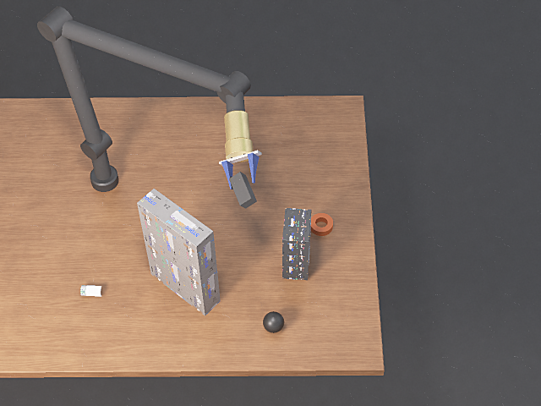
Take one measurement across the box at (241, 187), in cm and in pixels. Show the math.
Real size ≈ 7.9 cm
Opposite edges: (236, 174), (249, 205)
Size in the image = sqrt((249 - 236)^2 + (205 - 174)^2) = 34 px
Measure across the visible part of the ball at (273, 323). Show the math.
Real size ≈ 5.0 cm
Opposite edges: (273, 311), (273, 332)
Size in the image = 332 - 311 = 21 px
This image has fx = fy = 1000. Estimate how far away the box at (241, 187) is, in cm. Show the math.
Depth = focal length * real size / size in the image = 1000 * 7.9 / 34 = 232.4 cm
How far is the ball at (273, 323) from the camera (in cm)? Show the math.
Depth = focal length * real size / size in the image = 1000 * 5.0 / 21 = 238.1 cm
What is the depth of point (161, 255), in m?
2.382
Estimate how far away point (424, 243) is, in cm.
361.1
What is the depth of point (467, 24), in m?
4.282
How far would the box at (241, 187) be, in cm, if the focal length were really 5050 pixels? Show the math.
Depth = focal length * real size / size in the image = 5050 * 7.9 / 34 = 1173.4 cm
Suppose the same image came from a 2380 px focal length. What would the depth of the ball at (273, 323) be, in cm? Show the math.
Depth = focal length * real size / size in the image = 2380 * 5.0 / 21 = 566.7 cm
